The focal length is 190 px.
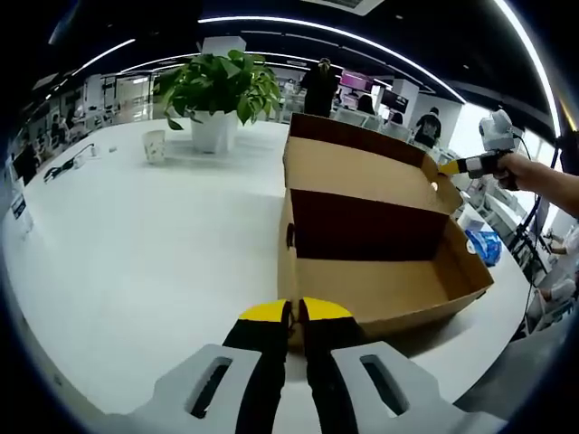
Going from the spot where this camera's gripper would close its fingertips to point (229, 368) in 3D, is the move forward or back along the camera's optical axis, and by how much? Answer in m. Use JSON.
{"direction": "back", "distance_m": 0.077}

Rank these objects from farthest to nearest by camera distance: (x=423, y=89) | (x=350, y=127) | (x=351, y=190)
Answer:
(x=423, y=89) → (x=350, y=127) → (x=351, y=190)

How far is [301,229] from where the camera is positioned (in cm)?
23.5

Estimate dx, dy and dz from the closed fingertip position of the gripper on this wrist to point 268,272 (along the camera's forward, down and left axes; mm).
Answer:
(104, 22, 33)

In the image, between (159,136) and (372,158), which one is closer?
(372,158)

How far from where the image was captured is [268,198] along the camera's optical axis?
0.360m

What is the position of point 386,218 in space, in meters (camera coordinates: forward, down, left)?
(0.235, 0.005, -0.120)

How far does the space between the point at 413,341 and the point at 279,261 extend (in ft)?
0.673

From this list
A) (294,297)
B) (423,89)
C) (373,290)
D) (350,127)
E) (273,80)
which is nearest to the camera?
(294,297)

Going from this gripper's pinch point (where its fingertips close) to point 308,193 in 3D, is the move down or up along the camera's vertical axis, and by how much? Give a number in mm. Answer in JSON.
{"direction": "up", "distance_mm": 74}

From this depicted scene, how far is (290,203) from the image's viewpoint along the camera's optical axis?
0.598ft

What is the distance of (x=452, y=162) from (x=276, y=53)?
6.846m

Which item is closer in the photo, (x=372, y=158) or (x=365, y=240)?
(x=365, y=240)

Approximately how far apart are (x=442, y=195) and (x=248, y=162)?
457mm

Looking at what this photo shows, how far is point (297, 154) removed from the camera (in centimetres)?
27.7

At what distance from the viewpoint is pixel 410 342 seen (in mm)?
167

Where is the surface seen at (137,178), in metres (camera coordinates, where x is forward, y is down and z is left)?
(0.332, -0.086, 0.377)

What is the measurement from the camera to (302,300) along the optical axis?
10.4 cm

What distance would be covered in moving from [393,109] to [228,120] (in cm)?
392.2

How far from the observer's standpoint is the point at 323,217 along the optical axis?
22.9cm

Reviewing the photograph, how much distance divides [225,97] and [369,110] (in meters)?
2.850

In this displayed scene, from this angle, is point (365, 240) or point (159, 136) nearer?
point (365, 240)

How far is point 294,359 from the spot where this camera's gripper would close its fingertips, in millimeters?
94

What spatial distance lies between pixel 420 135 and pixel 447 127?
2.928 metres

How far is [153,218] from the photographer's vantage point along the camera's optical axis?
254 millimetres

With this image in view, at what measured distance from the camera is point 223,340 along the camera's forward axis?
149 millimetres

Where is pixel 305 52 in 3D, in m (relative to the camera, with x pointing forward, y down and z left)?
(4.586, -5.293, -0.285)
